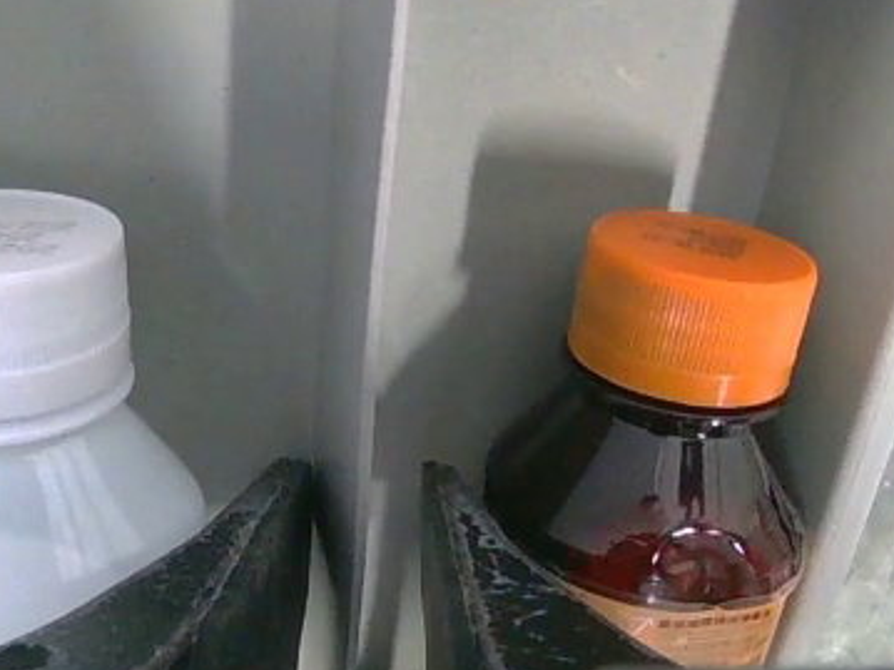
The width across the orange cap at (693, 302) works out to 3 cm.
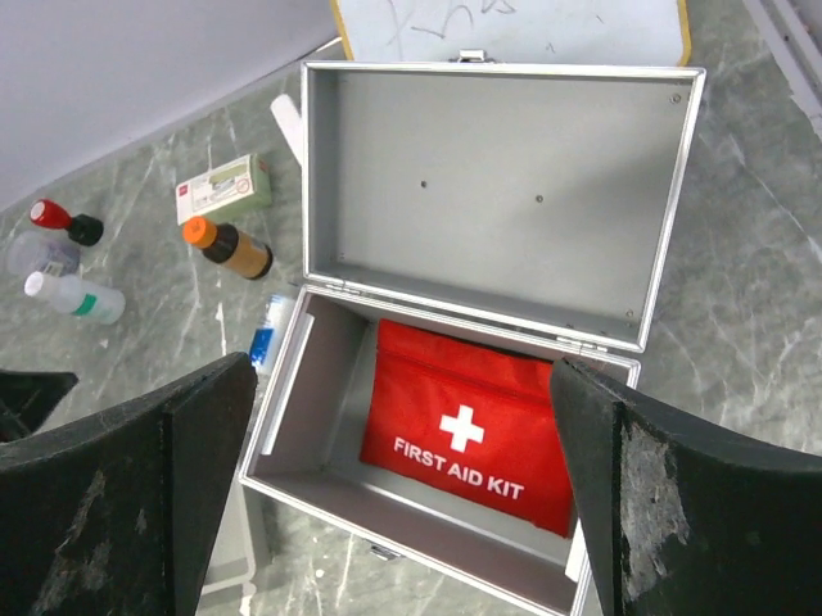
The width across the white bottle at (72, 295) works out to 4 cm.
